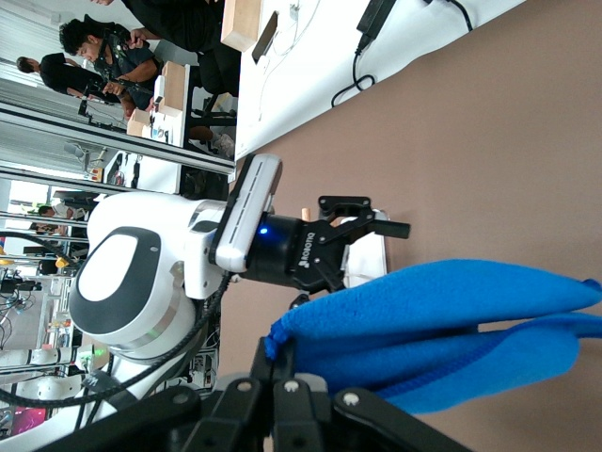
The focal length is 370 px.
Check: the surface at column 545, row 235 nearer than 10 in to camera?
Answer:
no
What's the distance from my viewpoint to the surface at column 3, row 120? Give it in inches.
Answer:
36.7 in
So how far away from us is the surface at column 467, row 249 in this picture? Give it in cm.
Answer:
57.9 cm
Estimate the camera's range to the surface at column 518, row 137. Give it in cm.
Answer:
53.5 cm
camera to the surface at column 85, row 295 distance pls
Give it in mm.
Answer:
364 mm
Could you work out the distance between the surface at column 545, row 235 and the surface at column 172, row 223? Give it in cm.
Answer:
48.1 cm
